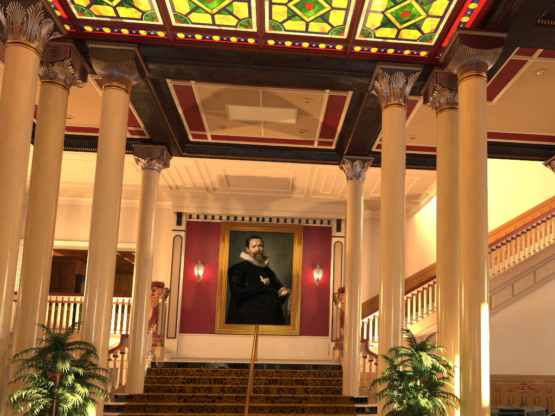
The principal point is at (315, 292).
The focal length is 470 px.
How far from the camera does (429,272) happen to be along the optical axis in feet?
49.8

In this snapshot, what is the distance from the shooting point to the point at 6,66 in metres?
5.51

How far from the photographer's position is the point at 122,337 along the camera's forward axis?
30.2 ft

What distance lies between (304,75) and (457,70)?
7.25 feet

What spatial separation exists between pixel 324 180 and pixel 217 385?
6.09 metres

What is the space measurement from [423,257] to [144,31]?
1079cm

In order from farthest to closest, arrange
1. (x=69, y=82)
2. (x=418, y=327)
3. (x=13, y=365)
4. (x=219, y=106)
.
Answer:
(x=418, y=327)
(x=219, y=106)
(x=69, y=82)
(x=13, y=365)

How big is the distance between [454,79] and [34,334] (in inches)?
261

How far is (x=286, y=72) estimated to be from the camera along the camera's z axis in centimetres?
696

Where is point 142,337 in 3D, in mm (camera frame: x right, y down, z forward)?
(-3351, 895, 9196)

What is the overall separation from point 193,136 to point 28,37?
4333 mm

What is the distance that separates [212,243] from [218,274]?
98cm

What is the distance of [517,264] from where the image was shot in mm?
11391

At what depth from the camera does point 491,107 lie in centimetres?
842

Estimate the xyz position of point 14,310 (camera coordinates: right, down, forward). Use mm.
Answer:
(-6542, 409, 10293)

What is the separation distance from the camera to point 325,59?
6.96 meters

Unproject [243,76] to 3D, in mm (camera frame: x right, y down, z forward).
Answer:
(-1111, -3233, 7072)

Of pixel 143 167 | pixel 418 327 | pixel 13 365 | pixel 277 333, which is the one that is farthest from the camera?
pixel 277 333

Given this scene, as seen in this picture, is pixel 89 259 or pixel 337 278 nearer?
pixel 89 259

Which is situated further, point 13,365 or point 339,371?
point 339,371

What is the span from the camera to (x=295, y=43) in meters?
6.73

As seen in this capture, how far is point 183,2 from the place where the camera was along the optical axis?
235 inches

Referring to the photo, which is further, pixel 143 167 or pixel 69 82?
pixel 143 167
